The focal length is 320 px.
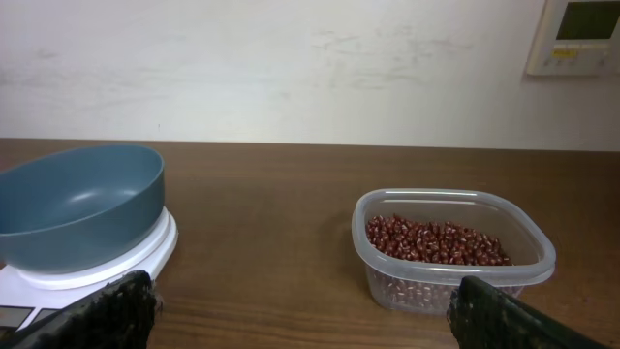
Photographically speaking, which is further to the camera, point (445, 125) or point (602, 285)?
point (445, 125)

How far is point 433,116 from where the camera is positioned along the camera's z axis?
0.591m

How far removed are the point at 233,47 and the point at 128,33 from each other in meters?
0.196

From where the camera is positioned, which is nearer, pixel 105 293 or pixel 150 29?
pixel 105 293

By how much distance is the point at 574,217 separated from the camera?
41.2cm

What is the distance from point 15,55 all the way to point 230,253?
24.58 inches

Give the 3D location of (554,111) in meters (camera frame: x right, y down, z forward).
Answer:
(0.449, -0.114, 0.565)

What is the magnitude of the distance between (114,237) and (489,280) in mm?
311

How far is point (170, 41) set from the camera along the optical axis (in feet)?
1.862

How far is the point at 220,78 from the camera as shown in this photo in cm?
59.1

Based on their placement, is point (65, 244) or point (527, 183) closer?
point (65, 244)

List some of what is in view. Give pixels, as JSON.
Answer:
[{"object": "clear tub", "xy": [452, 281]}]

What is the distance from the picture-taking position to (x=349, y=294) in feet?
1.010

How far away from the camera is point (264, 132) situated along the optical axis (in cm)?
63.6

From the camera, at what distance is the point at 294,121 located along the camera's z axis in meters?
0.619

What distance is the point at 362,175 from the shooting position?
520 mm

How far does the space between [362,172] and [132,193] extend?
0.342 m

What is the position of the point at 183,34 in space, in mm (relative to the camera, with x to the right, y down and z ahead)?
(-221, -250, 560)
